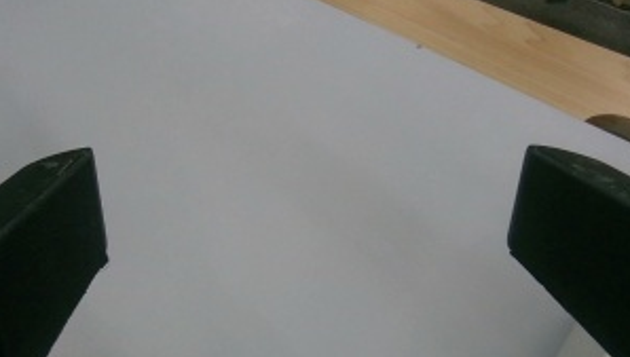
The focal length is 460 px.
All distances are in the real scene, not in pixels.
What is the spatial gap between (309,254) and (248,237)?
41 millimetres

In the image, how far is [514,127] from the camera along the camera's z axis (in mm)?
325

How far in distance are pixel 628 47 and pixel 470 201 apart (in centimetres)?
133.1

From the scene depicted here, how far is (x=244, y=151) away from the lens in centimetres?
32.7

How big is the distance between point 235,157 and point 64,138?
0.141 meters

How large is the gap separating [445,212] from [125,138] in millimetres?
235

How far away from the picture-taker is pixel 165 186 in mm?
313

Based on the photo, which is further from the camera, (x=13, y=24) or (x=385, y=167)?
(x=13, y=24)

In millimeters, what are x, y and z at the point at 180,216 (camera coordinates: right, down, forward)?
(-89, 25, 299)

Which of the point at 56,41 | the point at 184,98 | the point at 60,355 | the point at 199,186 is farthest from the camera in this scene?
the point at 56,41

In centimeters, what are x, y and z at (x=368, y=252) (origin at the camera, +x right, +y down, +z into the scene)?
(3.2, 4.4, 28.0)

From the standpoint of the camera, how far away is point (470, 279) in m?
0.267

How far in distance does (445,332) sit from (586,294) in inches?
7.14

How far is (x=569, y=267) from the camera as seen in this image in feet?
0.281

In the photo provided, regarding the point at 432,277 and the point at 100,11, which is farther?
the point at 100,11

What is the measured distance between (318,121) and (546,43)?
0.211 meters

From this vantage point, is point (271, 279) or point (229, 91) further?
point (229, 91)

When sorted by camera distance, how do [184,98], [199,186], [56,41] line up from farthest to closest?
[56,41] → [184,98] → [199,186]

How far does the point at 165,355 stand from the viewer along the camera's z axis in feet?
0.822

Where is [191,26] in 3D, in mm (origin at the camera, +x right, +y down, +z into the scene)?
(-112, -137, 405)

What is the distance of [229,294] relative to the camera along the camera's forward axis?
0.268 meters

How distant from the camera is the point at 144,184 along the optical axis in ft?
1.033

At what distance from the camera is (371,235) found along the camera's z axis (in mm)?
286
